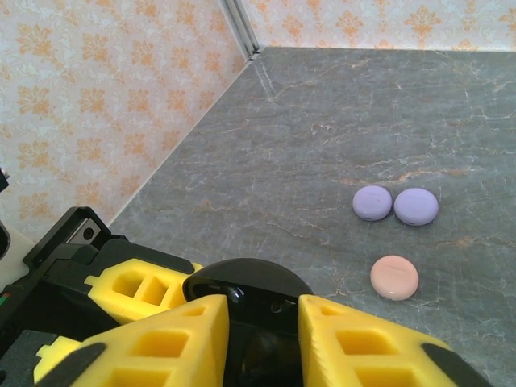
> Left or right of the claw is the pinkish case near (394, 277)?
right
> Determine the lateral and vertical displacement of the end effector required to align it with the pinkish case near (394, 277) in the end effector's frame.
right: 14.4 cm / down: 16.1 cm
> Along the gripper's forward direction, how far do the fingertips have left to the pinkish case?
19.6 cm
